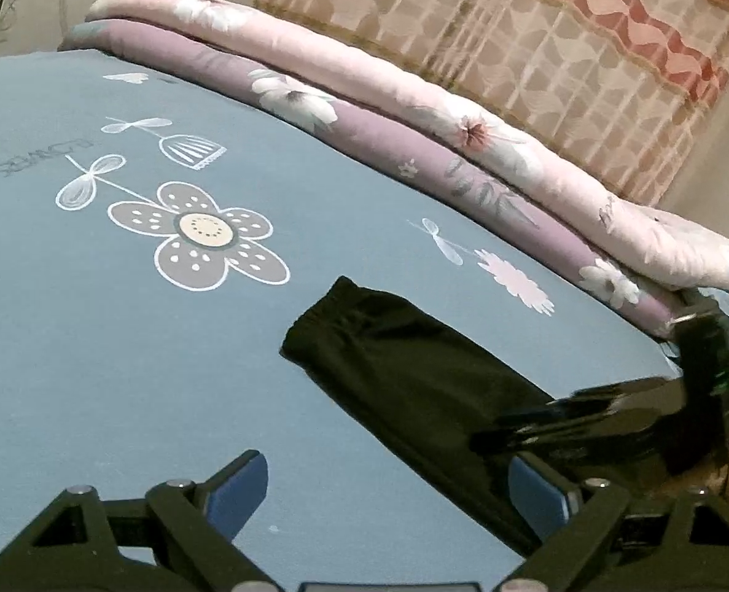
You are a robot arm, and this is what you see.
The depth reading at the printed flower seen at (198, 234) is 40 cm.
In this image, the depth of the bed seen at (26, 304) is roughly 24 cm.
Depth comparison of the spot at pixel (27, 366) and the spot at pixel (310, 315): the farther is the spot at pixel (310, 315).
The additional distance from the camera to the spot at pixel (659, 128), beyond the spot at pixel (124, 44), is 120 cm.
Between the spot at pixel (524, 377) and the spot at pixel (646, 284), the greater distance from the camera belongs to the spot at pixel (646, 284).
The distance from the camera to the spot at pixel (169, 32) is 88 cm.
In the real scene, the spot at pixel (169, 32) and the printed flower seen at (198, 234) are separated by 81 cm, point to point.
